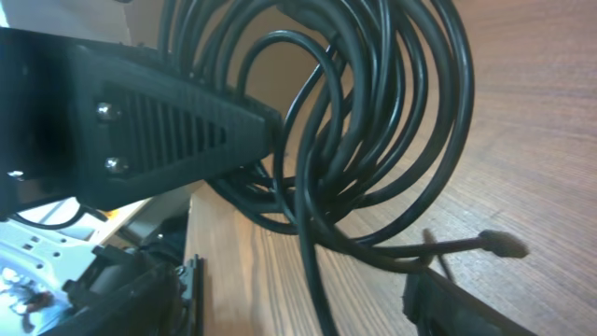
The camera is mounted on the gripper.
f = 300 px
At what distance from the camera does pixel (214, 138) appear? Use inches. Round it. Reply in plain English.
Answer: From where the picture was taken, pixel (214, 138) is about 4 inches away.
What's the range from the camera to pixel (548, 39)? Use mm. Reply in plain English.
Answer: The range from the camera to pixel (548, 39) is 372 millimeters.
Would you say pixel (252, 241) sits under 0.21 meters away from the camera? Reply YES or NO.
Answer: NO.
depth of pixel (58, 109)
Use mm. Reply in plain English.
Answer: The camera is separated from pixel (58, 109) by 108 millimeters.
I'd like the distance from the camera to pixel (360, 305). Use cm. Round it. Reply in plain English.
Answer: Pixel (360, 305) lies at roughly 29 centimeters from the camera.
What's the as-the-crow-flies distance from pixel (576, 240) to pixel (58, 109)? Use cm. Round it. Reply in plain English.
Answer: Pixel (576, 240) and pixel (58, 109) sit about 31 centimeters from each other.
